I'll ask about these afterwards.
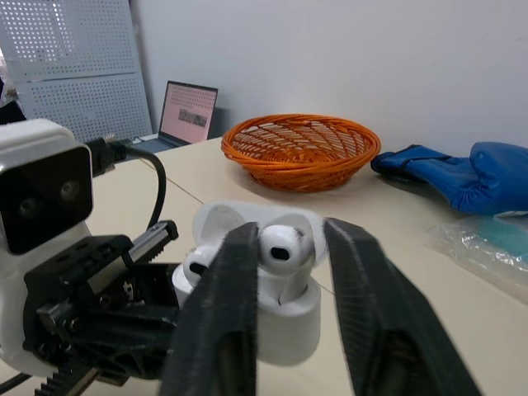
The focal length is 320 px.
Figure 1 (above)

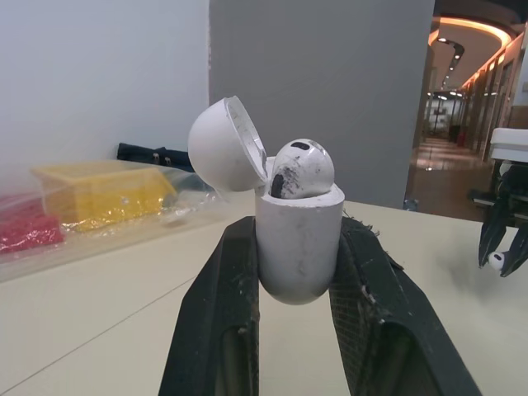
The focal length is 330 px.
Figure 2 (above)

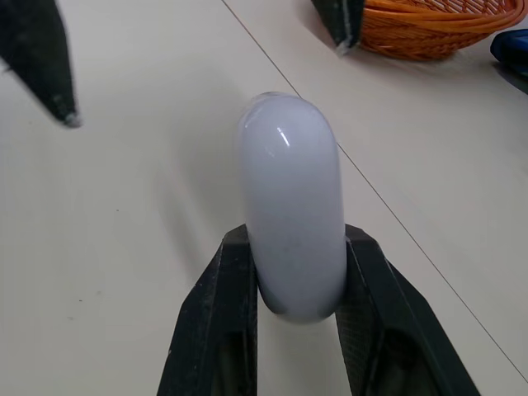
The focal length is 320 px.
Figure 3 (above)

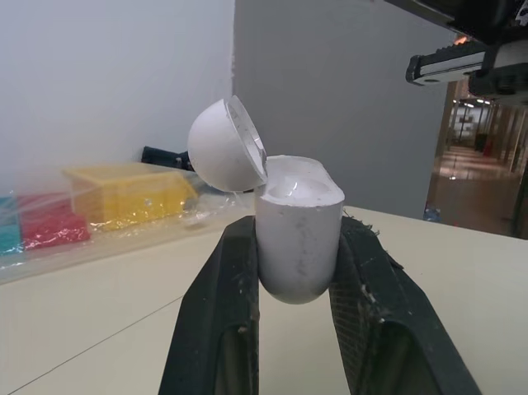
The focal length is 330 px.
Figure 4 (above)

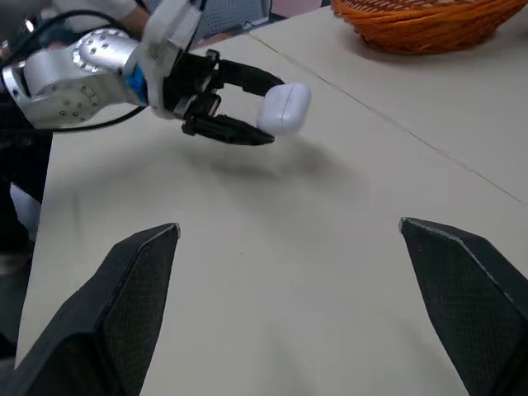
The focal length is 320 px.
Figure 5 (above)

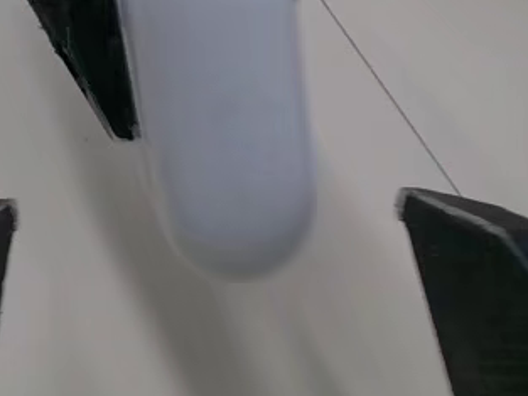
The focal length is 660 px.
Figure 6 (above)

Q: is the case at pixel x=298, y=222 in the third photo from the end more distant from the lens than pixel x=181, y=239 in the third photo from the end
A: No
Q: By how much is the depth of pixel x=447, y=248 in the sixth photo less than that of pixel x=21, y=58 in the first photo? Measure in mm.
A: 1058 millimeters
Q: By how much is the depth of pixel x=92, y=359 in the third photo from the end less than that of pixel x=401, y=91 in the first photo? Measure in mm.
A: 394 millimeters
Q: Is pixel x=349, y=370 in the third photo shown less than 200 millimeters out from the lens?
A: Yes
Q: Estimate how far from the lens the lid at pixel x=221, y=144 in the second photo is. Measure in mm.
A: 70 millimeters
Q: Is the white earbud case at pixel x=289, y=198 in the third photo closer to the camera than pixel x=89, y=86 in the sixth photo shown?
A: Yes
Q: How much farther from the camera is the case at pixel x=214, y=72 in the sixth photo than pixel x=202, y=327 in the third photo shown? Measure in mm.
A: 25 millimeters
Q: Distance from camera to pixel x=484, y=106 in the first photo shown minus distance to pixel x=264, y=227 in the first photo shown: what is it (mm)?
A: 419 millimeters
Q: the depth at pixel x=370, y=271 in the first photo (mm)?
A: 68 millimeters
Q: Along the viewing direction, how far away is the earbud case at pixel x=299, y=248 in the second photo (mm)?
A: 71 millimeters
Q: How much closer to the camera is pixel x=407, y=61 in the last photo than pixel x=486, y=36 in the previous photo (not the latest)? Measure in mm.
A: 161 millimeters
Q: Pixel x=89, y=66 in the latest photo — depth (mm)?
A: 98 millimeters
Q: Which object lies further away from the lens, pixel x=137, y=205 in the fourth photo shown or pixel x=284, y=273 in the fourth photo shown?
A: Pixel x=137, y=205 in the fourth photo shown
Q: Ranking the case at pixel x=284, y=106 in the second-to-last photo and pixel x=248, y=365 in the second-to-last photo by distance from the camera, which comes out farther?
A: The case at pixel x=284, y=106 in the second-to-last photo
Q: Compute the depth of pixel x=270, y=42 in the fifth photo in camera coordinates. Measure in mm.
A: 622 millimeters
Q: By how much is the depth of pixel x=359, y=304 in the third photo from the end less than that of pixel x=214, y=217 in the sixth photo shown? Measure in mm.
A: 27 millimeters
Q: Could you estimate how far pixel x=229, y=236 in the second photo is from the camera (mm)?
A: 79 millimeters
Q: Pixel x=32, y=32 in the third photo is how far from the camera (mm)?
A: 76 millimeters
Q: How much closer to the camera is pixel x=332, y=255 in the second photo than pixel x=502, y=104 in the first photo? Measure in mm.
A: 436 millimeters
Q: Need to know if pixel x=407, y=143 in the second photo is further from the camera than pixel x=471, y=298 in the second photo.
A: Yes
